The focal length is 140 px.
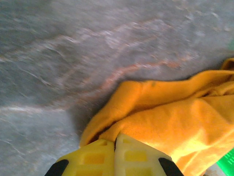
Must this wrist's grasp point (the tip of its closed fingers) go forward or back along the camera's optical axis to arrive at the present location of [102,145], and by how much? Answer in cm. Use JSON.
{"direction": "back", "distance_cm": 1.8}

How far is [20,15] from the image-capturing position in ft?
0.186

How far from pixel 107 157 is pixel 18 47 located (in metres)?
0.062

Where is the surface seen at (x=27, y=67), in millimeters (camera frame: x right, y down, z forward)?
(-42, -10, 68)

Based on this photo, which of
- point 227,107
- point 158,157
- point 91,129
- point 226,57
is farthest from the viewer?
point 226,57

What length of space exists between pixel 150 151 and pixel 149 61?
0.064 meters

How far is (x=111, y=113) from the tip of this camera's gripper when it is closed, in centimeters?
1.9

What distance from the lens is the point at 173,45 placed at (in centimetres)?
11.1

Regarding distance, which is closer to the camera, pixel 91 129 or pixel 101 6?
pixel 101 6

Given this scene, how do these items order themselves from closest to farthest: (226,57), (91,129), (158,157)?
(158,157), (91,129), (226,57)

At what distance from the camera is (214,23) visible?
12.2cm

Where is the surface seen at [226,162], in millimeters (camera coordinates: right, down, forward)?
(274, 181, 351)

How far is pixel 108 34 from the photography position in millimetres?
80

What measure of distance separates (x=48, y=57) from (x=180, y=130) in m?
0.113

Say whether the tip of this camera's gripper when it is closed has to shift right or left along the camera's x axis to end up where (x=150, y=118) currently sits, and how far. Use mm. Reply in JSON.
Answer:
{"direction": "right", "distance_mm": 27}

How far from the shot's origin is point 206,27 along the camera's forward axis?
0.119 metres

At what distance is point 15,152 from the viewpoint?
9.0cm

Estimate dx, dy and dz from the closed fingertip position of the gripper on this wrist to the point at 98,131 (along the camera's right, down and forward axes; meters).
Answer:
(-0.013, -0.005, 0.005)

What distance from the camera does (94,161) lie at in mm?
64

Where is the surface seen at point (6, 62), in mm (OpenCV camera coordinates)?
(-48, -11, 62)

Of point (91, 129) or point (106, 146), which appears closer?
point (106, 146)

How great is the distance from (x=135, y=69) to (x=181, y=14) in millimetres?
49

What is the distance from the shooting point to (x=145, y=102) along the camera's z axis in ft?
0.398

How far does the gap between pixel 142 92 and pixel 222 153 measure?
6.48 inches

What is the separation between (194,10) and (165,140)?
99 mm

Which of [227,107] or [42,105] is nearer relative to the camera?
[42,105]

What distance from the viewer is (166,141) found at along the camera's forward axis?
0.377ft
